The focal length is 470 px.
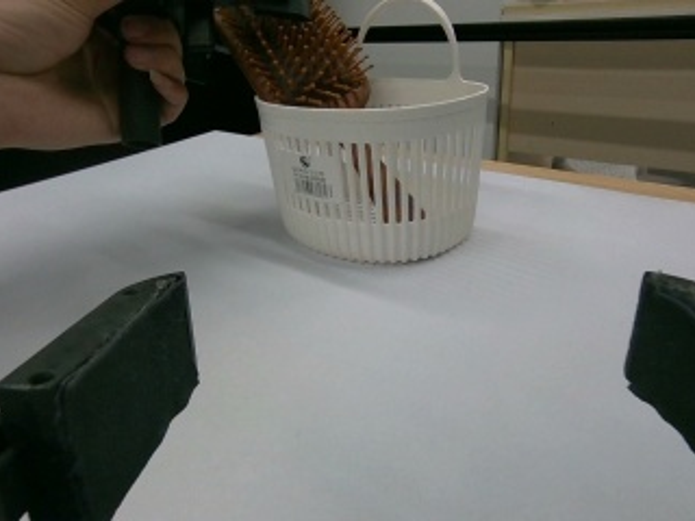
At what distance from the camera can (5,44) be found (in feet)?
0.85

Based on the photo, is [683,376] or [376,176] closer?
[683,376]

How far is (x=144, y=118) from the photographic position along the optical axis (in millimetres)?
309

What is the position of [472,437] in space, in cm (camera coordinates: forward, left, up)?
(18.4, -5.0, -7.0)

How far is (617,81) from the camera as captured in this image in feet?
3.98

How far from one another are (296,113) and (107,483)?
242 millimetres

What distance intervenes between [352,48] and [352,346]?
0.22m

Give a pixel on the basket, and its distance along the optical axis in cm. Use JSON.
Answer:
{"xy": [376, 179], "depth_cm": 27.9}

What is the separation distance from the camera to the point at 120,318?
2.86 inches

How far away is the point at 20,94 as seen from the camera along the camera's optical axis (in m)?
0.28

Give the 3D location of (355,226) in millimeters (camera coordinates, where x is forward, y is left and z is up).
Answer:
(295, -5, 21)

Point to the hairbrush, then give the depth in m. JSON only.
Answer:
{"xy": [289, 53], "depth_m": 0.329}

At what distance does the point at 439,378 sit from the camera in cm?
21.5

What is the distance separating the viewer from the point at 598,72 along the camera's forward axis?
123.1 centimetres

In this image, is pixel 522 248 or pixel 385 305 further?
pixel 522 248

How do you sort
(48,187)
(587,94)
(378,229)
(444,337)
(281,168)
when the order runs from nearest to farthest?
1. (444,337)
2. (378,229)
3. (281,168)
4. (48,187)
5. (587,94)

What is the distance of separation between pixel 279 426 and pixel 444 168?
176mm

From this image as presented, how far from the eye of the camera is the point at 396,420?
19.6 cm

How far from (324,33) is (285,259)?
0.534ft
